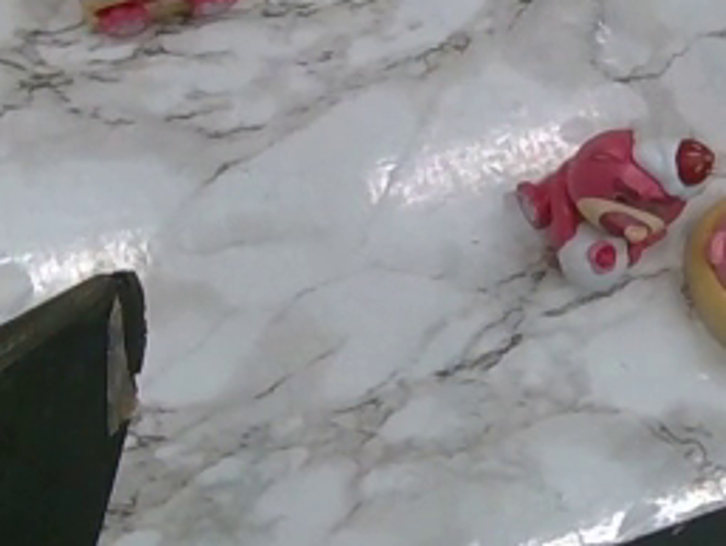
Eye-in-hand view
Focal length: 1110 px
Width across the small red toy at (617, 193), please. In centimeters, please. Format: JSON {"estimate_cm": 4}
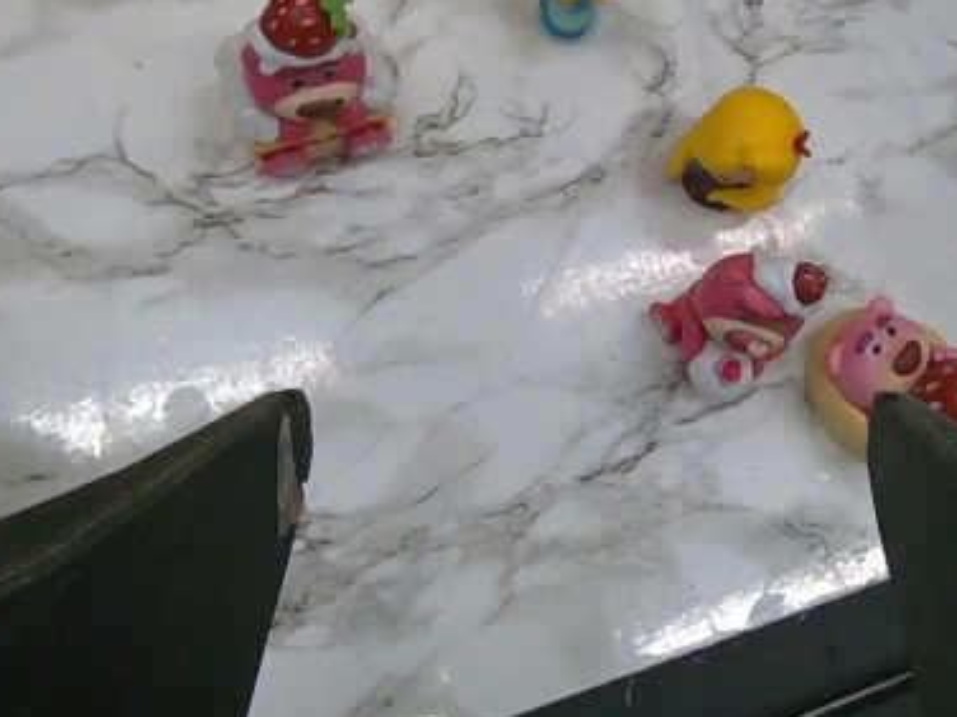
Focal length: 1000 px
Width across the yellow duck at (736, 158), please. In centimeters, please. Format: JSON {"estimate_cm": 4}
